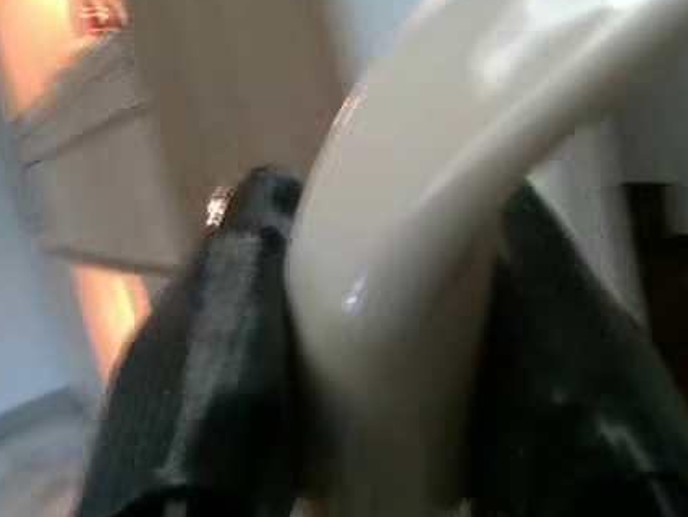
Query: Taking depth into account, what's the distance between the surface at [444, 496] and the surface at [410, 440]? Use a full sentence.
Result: The distance separating the surface at [444, 496] and the surface at [410, 440] is roughly 0.3 in.
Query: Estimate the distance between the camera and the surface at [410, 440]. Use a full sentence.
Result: The surface at [410, 440] has a depth from the camera of 2.6 in.
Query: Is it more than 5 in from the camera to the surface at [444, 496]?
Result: No.
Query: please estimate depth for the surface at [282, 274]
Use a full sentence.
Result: The depth of the surface at [282, 274] is 2.7 in.
